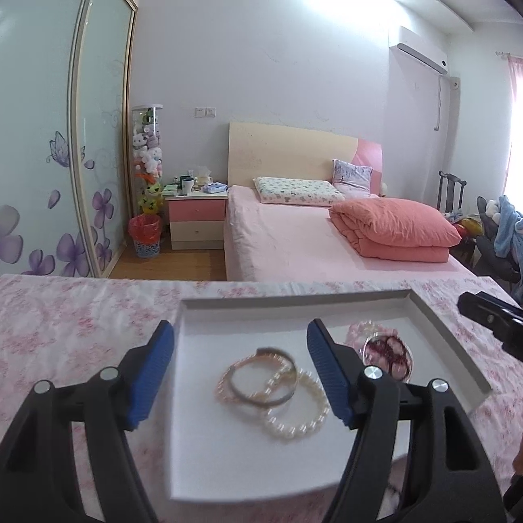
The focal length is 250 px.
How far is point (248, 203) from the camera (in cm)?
166.6
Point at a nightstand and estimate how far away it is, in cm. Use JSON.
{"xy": [196, 215], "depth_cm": 185.2}
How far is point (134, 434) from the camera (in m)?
0.157
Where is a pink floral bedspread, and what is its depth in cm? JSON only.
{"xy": [32, 328], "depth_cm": 23.4}
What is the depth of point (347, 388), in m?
0.069
